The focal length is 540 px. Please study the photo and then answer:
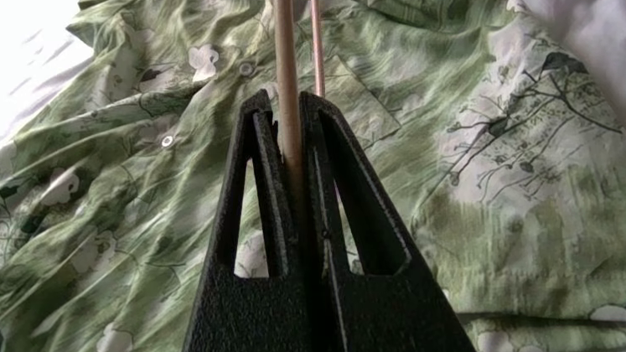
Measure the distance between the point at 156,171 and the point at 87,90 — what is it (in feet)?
0.477

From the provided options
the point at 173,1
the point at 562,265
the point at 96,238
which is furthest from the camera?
the point at 173,1

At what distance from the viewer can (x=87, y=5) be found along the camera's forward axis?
25.28 inches

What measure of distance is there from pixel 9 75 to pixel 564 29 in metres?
0.647

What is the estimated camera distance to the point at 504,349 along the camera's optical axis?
0.328 meters

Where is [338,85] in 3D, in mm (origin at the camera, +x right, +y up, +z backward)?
(21, 79, -465)

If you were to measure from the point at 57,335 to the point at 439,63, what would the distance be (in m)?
0.390

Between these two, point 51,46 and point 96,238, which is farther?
point 51,46

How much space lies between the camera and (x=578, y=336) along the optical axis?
324 mm

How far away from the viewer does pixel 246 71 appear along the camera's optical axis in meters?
0.505

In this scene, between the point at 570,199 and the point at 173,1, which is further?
the point at 173,1

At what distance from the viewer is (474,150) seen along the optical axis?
390 millimetres

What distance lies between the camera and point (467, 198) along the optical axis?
1.237ft

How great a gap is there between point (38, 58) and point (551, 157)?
2.028 ft

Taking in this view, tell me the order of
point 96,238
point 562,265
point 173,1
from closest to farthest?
1. point 562,265
2. point 96,238
3. point 173,1

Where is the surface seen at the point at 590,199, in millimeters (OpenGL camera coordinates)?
(169, -14, -355)

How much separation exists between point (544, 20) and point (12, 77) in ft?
2.050

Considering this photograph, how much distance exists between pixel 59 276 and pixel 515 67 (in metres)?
0.406

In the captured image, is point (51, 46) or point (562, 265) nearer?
point (562, 265)

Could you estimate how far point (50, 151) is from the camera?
0.530 m

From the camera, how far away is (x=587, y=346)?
0.321 metres

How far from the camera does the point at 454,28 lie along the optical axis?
18.02 inches

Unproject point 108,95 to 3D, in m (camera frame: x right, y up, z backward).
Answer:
(-0.219, 0.086, -0.547)
